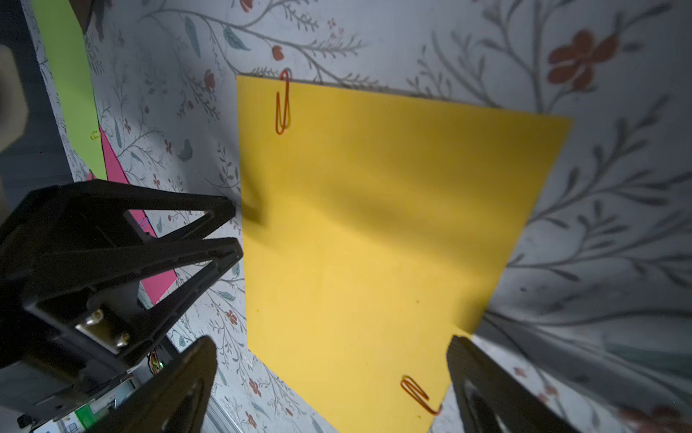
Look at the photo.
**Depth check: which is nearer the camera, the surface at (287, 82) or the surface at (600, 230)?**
the surface at (600, 230)

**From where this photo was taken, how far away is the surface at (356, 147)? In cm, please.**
10.7 cm

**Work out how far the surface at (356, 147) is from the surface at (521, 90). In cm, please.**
5.8 cm

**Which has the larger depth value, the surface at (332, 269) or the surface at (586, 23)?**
the surface at (332, 269)

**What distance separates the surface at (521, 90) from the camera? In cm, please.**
7.2 cm

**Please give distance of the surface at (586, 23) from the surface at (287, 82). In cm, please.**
10.5 cm

